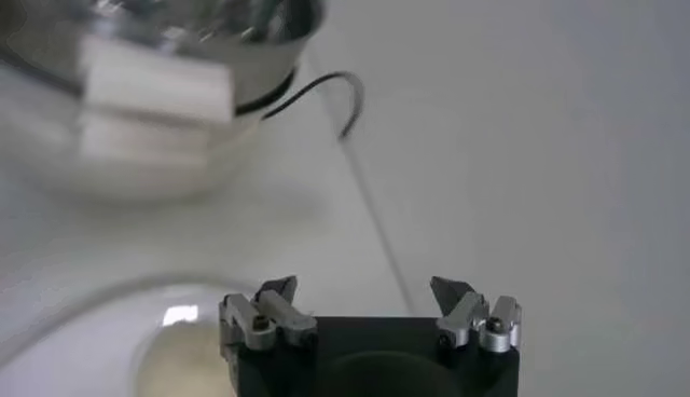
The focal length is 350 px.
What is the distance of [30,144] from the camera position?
32.6 centimetres

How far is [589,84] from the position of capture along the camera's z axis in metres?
0.379

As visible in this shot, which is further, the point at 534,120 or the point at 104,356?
the point at 534,120

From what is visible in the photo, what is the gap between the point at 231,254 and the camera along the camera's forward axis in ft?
1.213

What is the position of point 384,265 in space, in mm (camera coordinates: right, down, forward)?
(46, 86, 460)

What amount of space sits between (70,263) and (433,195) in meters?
0.415

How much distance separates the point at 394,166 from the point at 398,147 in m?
0.032

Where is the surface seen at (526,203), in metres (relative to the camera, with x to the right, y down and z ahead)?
(0.212, 0.004, 0.419)

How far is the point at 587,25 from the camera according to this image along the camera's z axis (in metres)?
0.382

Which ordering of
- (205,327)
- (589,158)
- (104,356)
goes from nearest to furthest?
1. (104,356)
2. (205,327)
3. (589,158)

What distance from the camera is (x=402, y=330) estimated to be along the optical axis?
0.157 m

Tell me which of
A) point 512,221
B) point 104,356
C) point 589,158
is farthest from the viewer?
point 512,221

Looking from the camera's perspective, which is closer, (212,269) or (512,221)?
(212,269)

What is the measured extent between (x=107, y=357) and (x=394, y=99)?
47.5 cm

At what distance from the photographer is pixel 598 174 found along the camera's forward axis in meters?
0.375

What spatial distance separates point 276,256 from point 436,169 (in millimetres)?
250

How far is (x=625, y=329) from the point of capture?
36.0 cm

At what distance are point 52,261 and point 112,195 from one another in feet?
0.244

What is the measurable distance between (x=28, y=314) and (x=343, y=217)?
1.030ft

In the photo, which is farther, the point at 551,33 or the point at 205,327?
the point at 551,33

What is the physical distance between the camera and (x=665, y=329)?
350mm

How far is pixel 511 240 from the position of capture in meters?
0.428

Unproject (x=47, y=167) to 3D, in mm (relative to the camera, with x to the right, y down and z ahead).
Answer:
(-279, -30, 324)
